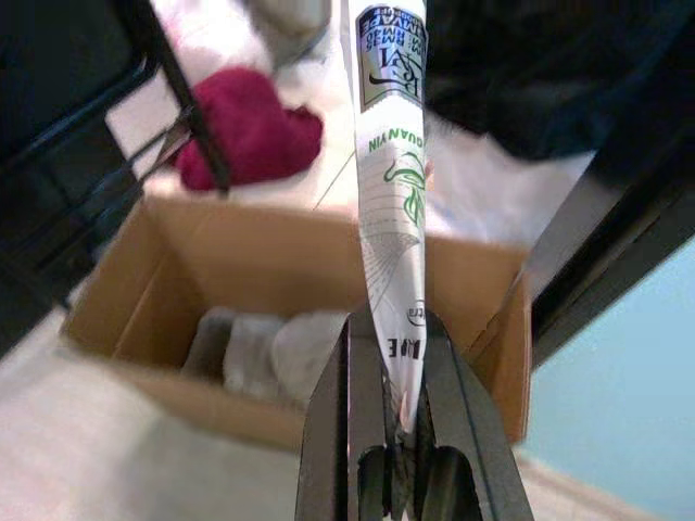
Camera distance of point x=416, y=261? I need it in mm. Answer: 71 mm.
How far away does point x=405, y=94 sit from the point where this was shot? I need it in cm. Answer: 8.4 cm.
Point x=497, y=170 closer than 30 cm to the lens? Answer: No.
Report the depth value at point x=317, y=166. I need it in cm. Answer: 110.1 cm.
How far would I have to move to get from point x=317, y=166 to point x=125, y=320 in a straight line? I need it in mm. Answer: 679 mm.
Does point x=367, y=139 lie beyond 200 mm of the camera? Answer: No.
